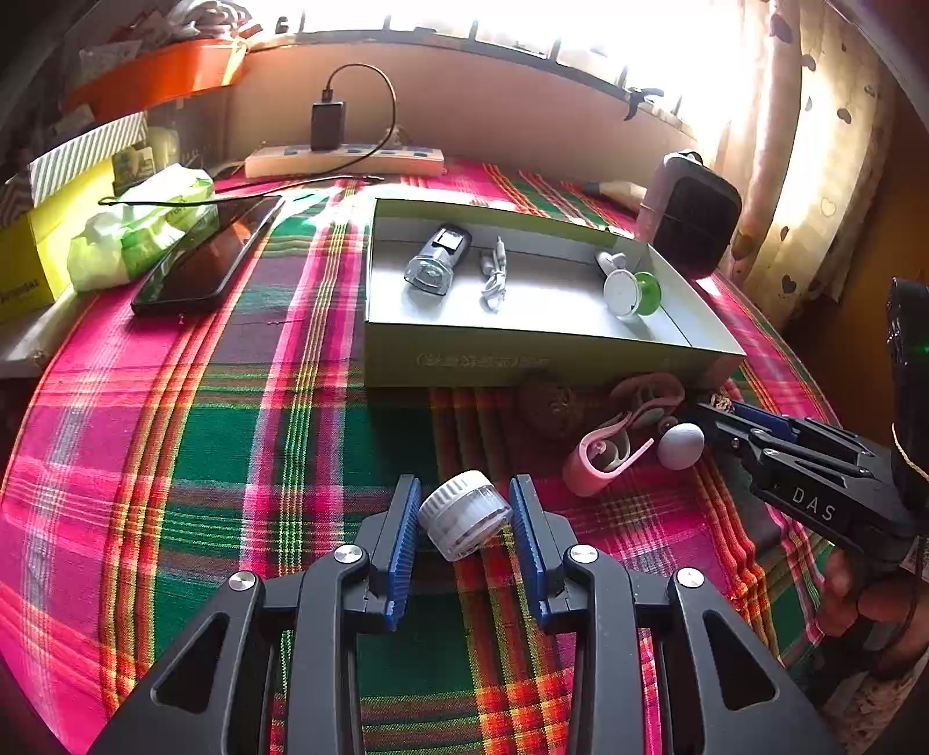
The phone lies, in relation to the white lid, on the left side of it in the image.
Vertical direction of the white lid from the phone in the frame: down
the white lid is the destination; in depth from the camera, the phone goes closer
